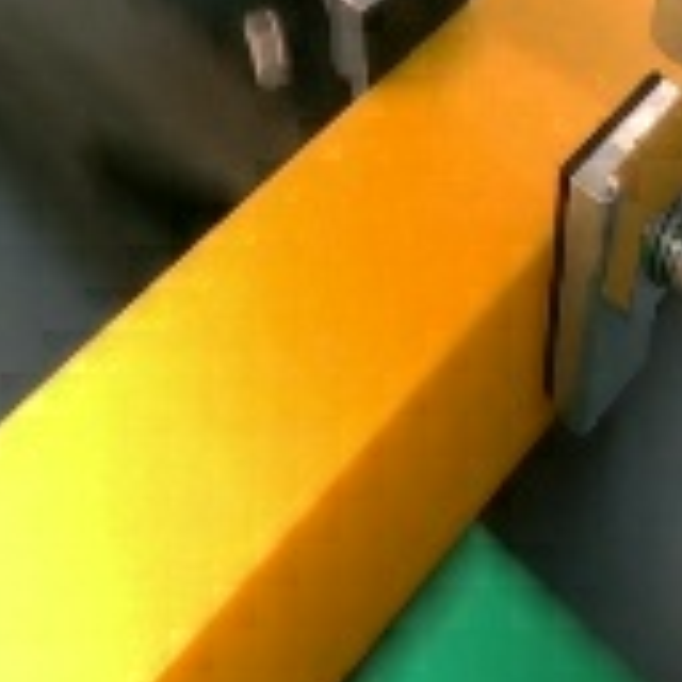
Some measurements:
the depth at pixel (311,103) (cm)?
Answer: 19.4 centimeters
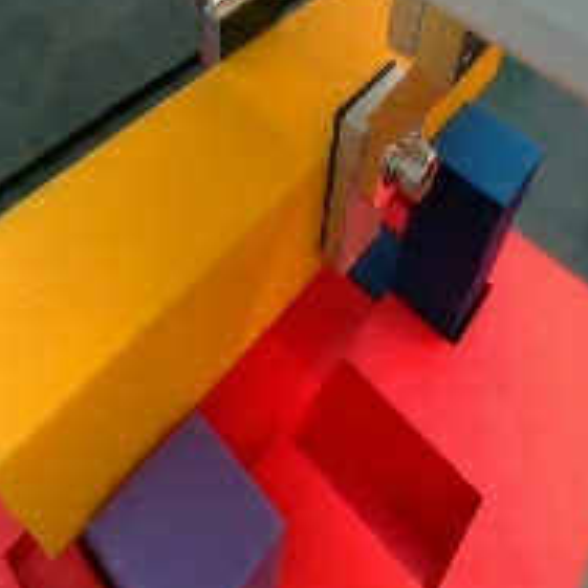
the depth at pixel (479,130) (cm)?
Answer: 17.7 centimeters
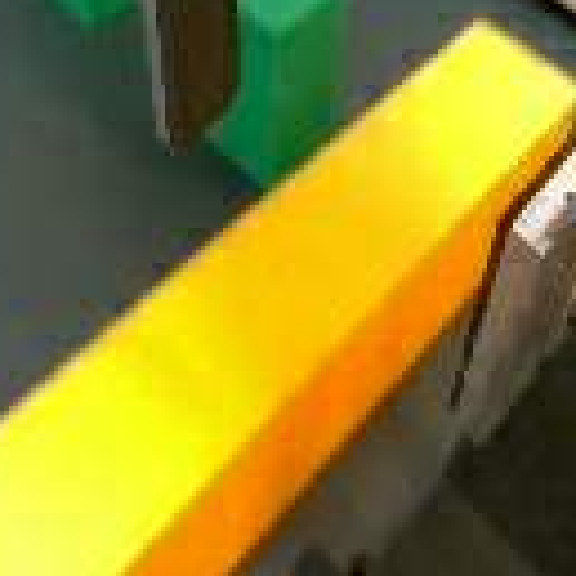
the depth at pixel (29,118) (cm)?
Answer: 24.9 centimeters
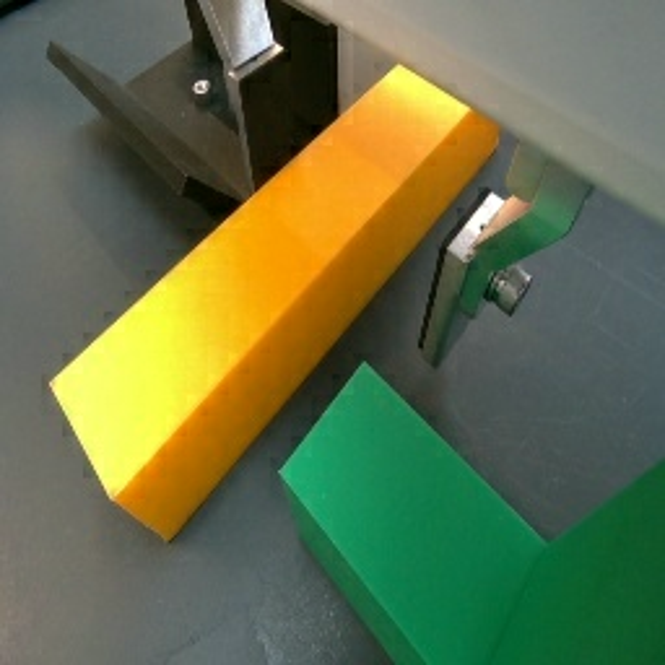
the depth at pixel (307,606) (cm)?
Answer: 12.1 centimeters
